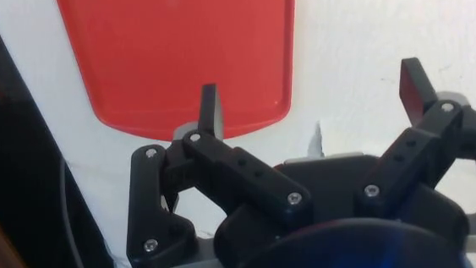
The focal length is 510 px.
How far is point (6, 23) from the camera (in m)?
0.60
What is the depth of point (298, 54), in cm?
63.2
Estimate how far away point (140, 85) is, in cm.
66.4
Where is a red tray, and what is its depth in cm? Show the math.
Position in the image: (169, 16)
Edges: (69, 38), (292, 38)
Apparent span = 292 - 69 = 223 px
True span ~ 25.8 cm
Distance = focal length * true span / apparent span = 510 * 25.8 / 223 = 59.0 cm
